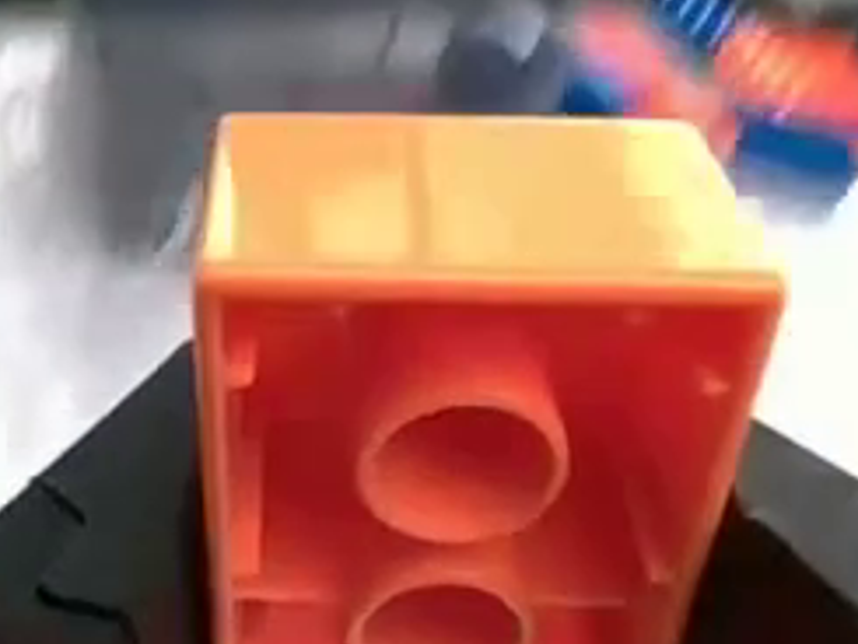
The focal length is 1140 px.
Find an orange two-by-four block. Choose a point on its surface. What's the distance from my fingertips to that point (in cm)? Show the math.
Where the fingertips would meet: at (388, 398), depth ~ 10.9 cm
Orange two-by-four block: at (492, 292), depth ~ 6.1 cm
Ahead = object depth - fingertip depth = 6.1 - 10.9 = -4.8 cm
Right of the fingertips ~ 0.1 cm
Down from the fingertips ~ -1.4 cm
Total distance = sqrt(ahead**2 + right**2 + down**2) = sqrt((-4.8)**2 + 0.1**2 + (-1.4)**2) = 5.0 cm
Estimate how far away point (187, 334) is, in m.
0.422
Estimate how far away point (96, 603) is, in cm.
6.0
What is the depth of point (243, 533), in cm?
7.0
